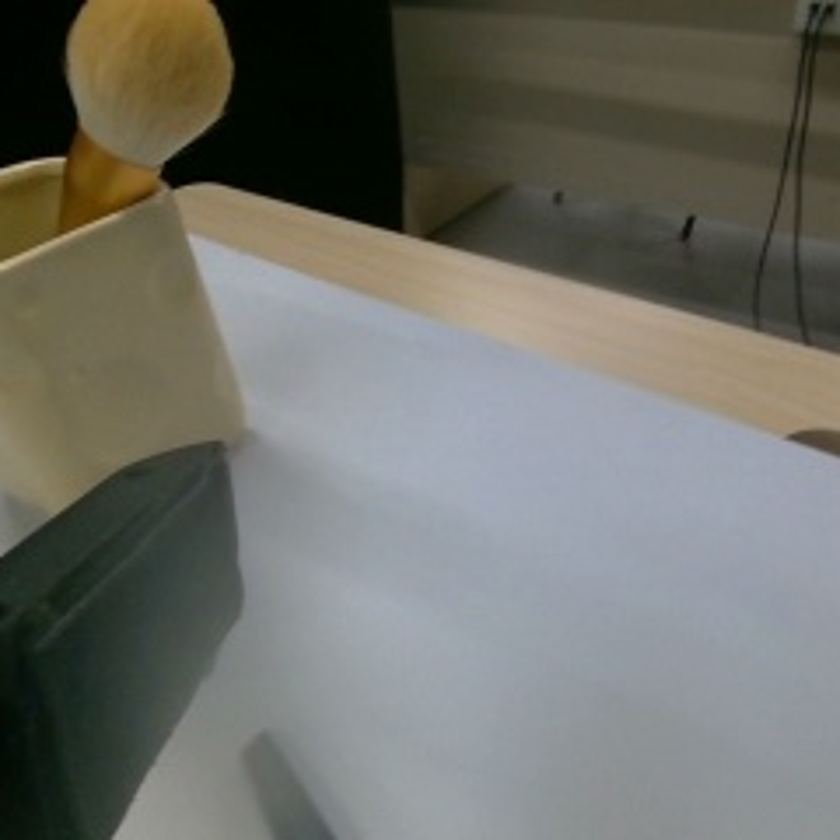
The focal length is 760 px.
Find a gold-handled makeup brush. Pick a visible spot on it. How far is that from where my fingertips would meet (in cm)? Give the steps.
Where the fingertips would meet: pixel (587, 463), depth ≈ 11.2 cm
Gold-handled makeup brush: pixel (148, 68), depth ≈ 21.6 cm
Forward = object depth - fingertip depth = 21.6 - 11.2 = 10.4 cm
Right of the fingertips ≈ -11.7 cm
Down from the fingertips ≈ -10.7 cm
Distance = √(forward² + right² + down²) = √(10.4² + (-11.7)² + (-10.7)²) = 19.0 cm
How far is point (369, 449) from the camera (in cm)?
31.1
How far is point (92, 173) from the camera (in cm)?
23.8
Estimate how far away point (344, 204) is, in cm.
124.5
